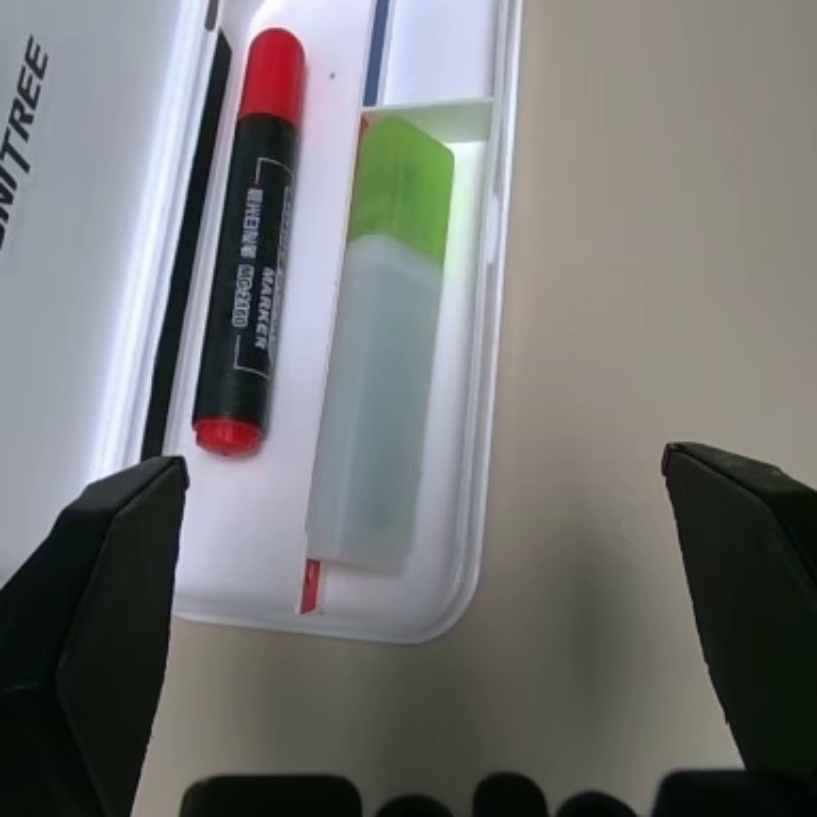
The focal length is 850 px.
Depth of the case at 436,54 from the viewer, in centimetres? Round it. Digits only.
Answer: 24
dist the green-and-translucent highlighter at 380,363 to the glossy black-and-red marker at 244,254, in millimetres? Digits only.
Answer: 50
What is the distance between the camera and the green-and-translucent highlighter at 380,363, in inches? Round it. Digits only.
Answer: 8
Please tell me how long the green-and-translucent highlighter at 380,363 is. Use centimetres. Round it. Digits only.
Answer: 12
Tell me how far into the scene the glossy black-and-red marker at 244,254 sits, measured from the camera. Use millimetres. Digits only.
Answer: 218
